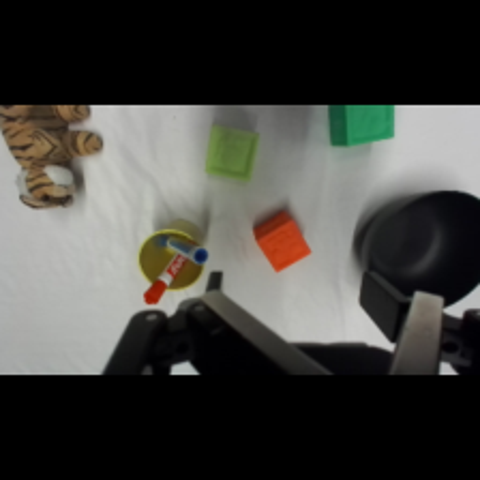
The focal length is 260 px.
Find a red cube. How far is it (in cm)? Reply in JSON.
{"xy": [281, 238], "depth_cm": 34.4}
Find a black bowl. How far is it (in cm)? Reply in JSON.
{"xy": [423, 249], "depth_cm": 40.5}
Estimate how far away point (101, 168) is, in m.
0.348
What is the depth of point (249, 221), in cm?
38.4
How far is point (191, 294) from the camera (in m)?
0.421
